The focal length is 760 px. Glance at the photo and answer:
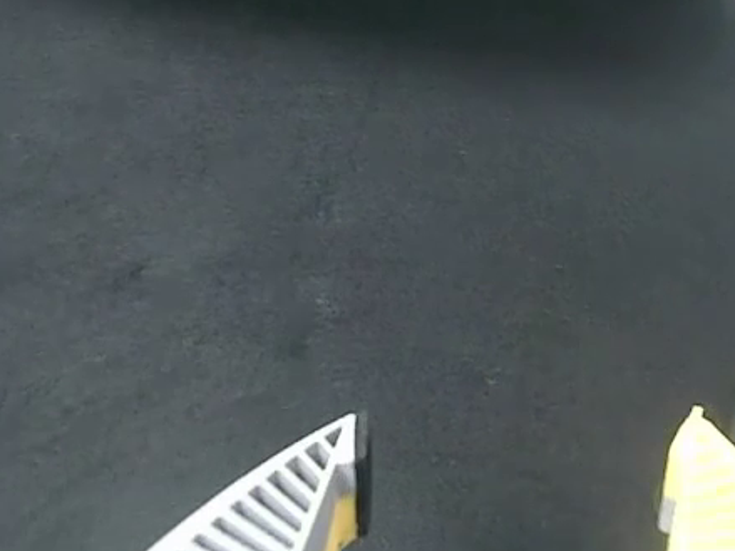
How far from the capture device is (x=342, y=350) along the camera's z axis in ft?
0.835

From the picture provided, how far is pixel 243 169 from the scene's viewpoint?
29.3cm

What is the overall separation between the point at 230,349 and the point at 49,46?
16.0 centimetres

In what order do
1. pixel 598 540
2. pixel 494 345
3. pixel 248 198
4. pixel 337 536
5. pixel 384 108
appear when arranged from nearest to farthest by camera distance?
1. pixel 337 536
2. pixel 598 540
3. pixel 494 345
4. pixel 248 198
5. pixel 384 108

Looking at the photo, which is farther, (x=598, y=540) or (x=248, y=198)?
(x=248, y=198)

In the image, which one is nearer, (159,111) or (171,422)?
(171,422)

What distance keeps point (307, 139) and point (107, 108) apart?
0.255 ft

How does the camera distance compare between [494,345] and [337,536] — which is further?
[494,345]

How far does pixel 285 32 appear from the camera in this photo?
0.337 m

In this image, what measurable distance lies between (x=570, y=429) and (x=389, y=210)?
104 mm

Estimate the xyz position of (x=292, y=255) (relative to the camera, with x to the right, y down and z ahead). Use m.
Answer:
(-0.027, -0.007, 0.274)

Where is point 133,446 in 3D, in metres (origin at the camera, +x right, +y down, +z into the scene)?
(-0.070, 0.052, 0.232)

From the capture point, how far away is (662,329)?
10.56 inches

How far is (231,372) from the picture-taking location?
0.812 feet

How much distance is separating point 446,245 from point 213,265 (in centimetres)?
8.4

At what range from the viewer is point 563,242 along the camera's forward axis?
28.6 cm

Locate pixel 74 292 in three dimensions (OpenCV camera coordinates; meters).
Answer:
(-0.097, 0.006, 0.260)

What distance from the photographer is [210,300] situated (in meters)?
0.261

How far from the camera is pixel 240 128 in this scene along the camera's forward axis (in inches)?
12.02

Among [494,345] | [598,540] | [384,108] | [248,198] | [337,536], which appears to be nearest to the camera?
[337,536]

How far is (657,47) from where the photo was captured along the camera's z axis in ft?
1.153

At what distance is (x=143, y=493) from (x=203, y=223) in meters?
0.099
